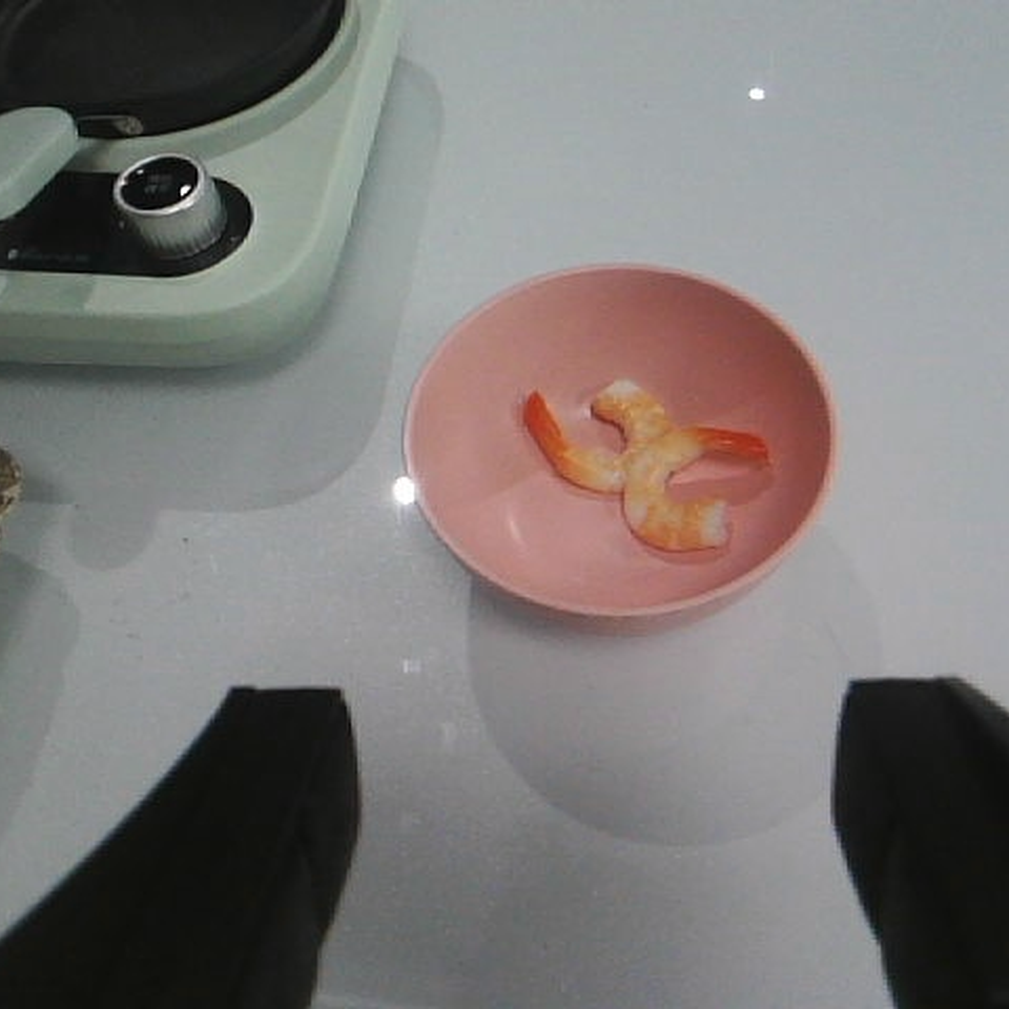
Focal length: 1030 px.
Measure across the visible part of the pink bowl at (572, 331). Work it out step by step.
Real size ≈ 13.1 cm
Edge pixels: (404, 441), (833, 441)
Size in pixels = 833 − 404 = 429 px
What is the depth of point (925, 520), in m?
0.367
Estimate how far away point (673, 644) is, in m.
0.345
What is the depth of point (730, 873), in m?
0.304
